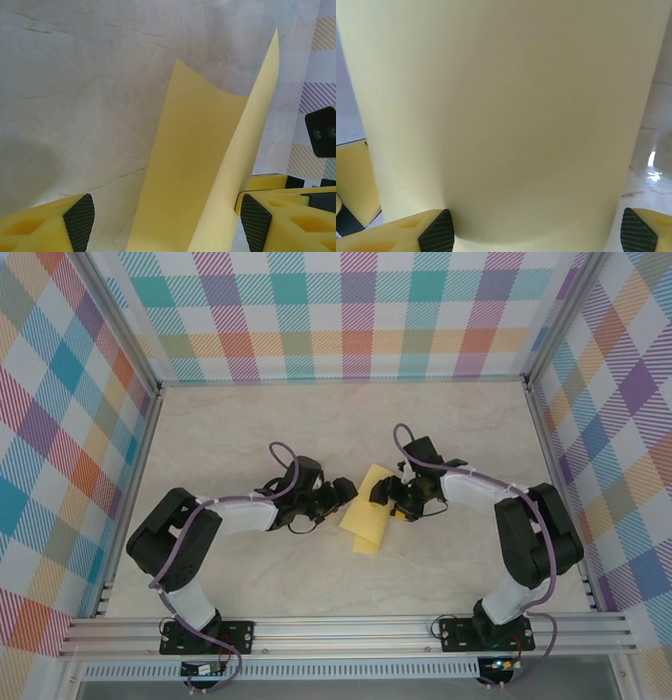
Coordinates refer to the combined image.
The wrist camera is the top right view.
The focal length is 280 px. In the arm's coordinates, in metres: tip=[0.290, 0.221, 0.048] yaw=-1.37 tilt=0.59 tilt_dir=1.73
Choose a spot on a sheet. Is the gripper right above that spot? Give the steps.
Sheet: at (508, 89)
Where the gripper would land: (536, 222)
Gap right in the image ≈ -0.007 m
Gap up in the image ≈ 0.047 m
Image right, in the arm's axes = (cos(yaw), sin(yaw)) = (cos(-1.37), sin(-1.37)) = (0.199, -0.980)
Image up, in the arm's axes = (-sin(yaw), cos(yaw)) = (0.980, 0.199)
Move = gap right × image right + gap up × image up = -0.007 × (0.199, -0.980) + 0.047 × (0.980, 0.199) = (0.045, 0.016) m
Target = tip + move = (0.290, 0.221) + (0.045, 0.016) = (0.335, 0.237) m
Length of the move = √(0.045² + 0.016²) = 0.048 m
Lined up (within 0.02 m)? 0.048 ≥ 0.02, so no
